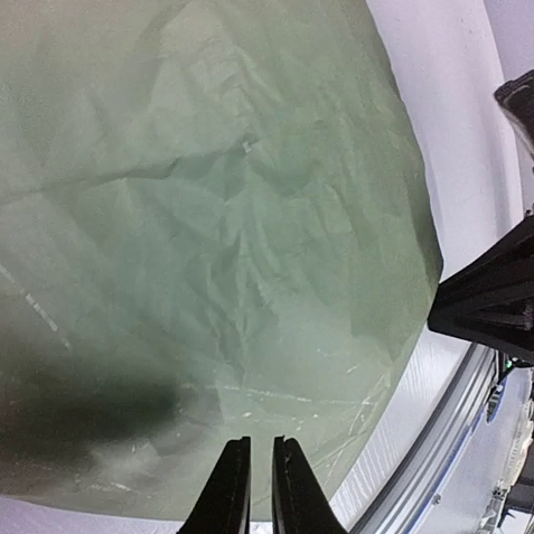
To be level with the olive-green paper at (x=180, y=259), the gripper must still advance 5 cm.
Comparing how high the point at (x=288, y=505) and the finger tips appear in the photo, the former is lower.
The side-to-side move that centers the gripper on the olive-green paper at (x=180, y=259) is 3 cm to the left.
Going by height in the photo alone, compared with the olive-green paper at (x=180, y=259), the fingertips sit lower.
